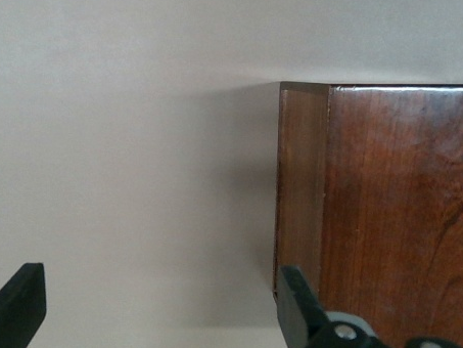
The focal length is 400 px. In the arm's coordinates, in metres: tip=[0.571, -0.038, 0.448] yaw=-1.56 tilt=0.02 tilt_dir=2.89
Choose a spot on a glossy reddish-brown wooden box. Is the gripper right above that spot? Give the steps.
Glossy reddish-brown wooden box: pixel (392, 199)
Going straight down, the gripper lands at: (181, 143)
Gap right in the image ≈ 0.223 m
Gap up in the image ≈ -0.034 m
Image right, in the arm's axes = (cos(yaw), sin(yaw)) = (cos(-1.56), sin(-1.56)) = (0.011, -1.000)
Image up, in the arm's axes = (-sin(yaw), cos(yaw)) = (1.000, 0.011)
Move = gap right · image right + gap up · image up = 0.223 · (0.011, -1.000) + (-0.034) · (1.000, 0.011) = (-0.032, -0.223) m
New position = tip + move = (0.571, -0.038) + (-0.032, -0.223) = (0.539, -0.261) m
Distance to move = √((-0.032)² + (-0.223)²) = 0.225 m
Lined up (within 0.02 m)? 0.225 ≥ 0.02, so no
